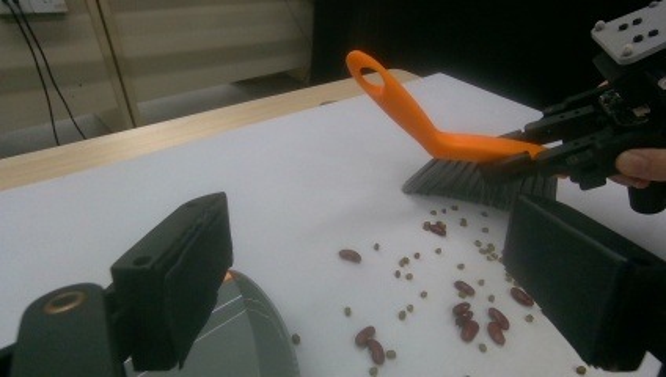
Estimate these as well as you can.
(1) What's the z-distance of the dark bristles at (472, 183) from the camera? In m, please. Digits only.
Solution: 0.324
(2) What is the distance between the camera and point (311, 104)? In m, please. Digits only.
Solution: 0.527
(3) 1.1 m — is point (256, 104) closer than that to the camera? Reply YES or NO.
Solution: YES
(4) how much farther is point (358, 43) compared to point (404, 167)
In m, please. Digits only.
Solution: 1.046
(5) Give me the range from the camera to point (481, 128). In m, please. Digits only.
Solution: 0.473
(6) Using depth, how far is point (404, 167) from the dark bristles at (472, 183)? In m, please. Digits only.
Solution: 0.076
